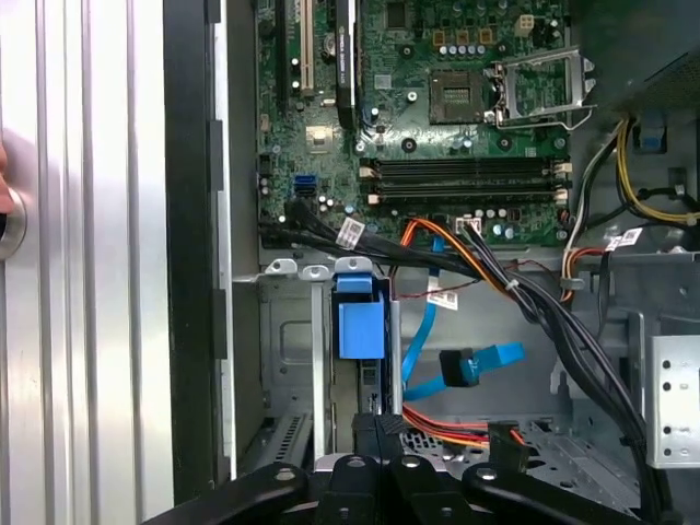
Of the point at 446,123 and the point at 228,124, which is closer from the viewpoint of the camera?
the point at 228,124

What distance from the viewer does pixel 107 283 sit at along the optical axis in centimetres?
37.1

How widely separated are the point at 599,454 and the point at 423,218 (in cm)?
20.7

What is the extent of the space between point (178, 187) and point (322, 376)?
0.356ft

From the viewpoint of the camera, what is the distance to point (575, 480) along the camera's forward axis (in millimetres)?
262

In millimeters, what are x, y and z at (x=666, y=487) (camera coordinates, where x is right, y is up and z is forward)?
(157, -108, 212)

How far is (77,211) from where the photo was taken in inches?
14.62

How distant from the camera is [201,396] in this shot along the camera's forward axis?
19.0 centimetres

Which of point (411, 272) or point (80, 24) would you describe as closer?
point (411, 272)

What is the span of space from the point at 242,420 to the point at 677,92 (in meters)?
0.351

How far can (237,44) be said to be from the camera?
0.958 ft

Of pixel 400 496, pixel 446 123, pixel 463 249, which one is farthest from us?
pixel 446 123

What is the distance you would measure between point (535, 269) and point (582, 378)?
0.414 ft

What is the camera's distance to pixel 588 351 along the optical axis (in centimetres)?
25.6

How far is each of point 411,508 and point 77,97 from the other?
42.0 centimetres

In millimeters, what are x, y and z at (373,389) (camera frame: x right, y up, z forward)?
(13, -59, 209)

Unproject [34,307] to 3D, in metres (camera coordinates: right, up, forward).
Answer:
(-0.271, -0.035, 0.372)

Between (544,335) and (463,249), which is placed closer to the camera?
(463,249)

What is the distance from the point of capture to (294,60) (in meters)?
0.333

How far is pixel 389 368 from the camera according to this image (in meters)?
0.216

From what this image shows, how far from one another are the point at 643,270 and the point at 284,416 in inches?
10.68

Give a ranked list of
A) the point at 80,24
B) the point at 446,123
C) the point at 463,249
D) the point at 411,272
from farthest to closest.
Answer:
the point at 80,24, the point at 446,123, the point at 411,272, the point at 463,249

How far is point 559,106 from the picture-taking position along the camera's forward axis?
31.8cm
